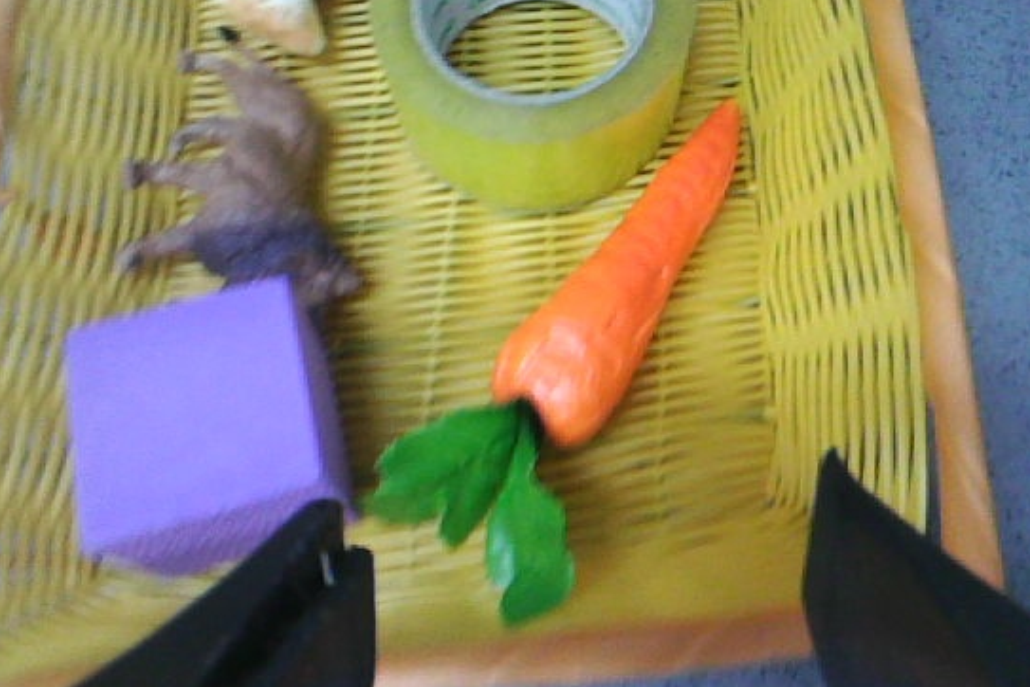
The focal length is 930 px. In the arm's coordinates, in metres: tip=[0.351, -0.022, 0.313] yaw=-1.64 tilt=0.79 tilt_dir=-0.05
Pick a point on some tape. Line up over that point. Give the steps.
Tape: at (533, 31)
Going straight down, the gripper lands at: (601, 647)
Gap right in the image ≈ -0.020 m
Gap up in the image ≈ 0.239 m
Image right, in the arm's axes = (cos(yaw), sin(yaw)) = (cos(-1.64), sin(-1.64)) = (-0.069, -0.998)
Image up, in the arm's axes = (-sin(yaw), cos(yaw)) = (0.998, -0.069)
Move = gap right × image right + gap up × image up = -0.020 × (-0.069, -0.998) + 0.239 × (0.998, -0.069) = (0.240, 0.003) m
Target = tip + move = (0.351, -0.022) + (0.240, 0.003) = (0.591, -0.019) m
Distance to move = √(0.240² + 0.003²) = 0.240 m
Already lined up (within 0.02 m)? 0.240 ≥ 0.02, so no
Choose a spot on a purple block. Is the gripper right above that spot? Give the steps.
Purple block: at (202, 422)
Going straight down, the gripper lands at: (601, 647)
Gap right in the image ≈ -0.102 m
Gap up in the image ≈ 0.057 m
Image right, in the arm's axes = (cos(yaw), sin(yaw)) = (cos(-1.64), sin(-1.64)) = (-0.069, -0.998)
Image up, in the arm's axes = (-sin(yaw), cos(yaw)) = (0.998, -0.069)
Move = gap right × image right + gap up × image up = -0.102 × (-0.069, -0.998) + 0.057 × (0.998, -0.069) = (0.064, 0.098) m
Target = tip + move = (0.351, -0.022) + (0.064, 0.098) = (0.415, 0.076) m
Distance to move = √(0.064² + 0.098²) = 0.117 m
Lined up (within 0.02 m)? 0.117 ≥ 0.02, so no
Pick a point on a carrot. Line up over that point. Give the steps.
Carrot: at (630, 291)
Going straight down, the gripper lands at: (601, 647)
Gap right in the image ≈ 0.013 m
Gap up in the image ≈ 0.106 m
Image right, in the arm's axes = (cos(yaw), sin(yaw)) = (cos(-1.64), sin(-1.64)) = (-0.069, -0.998)
Image up, in the arm's axes = (-sin(yaw), cos(yaw)) = (0.998, -0.069)
Move = gap right × image right + gap up × image up = 0.013 × (-0.069, -0.998) + 0.106 × (0.998, -0.069) = (0.105, -0.020) m
Target = tip + move = (0.351, -0.022) + (0.105, -0.020) = (0.456, -0.042) m
Distance to move = √(0.105² + (-0.020)²) = 0.107 m
Already lined up (within 0.02 m)? 0.107 ≥ 0.02, so no
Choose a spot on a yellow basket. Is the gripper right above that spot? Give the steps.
Yellow basket: at (856, 253)
Going straight down, the gripper lands at: (601, 647)
Gap right in the image ≈ 0.083 m
Gap up in the image ≈ 0.115 m
Image right, in the arm's axes = (cos(yaw), sin(yaw)) = (cos(-1.64), sin(-1.64)) = (-0.069, -0.998)
Image up, in the arm's axes = (-sin(yaw), cos(yaw)) = (0.998, -0.069)
Move = gap right × image right + gap up × image up = 0.083 × (-0.069, -0.998) + 0.115 × (0.998, -0.069) = (0.109, -0.091) m
Target = tip + move = (0.351, -0.022) + (0.109, -0.091) = (0.460, -0.113) m
Distance to move = √(0.109² + (-0.091)²) = 0.142 m
Lined up (within 0.02 m)? 0.142 ≥ 0.02, so no
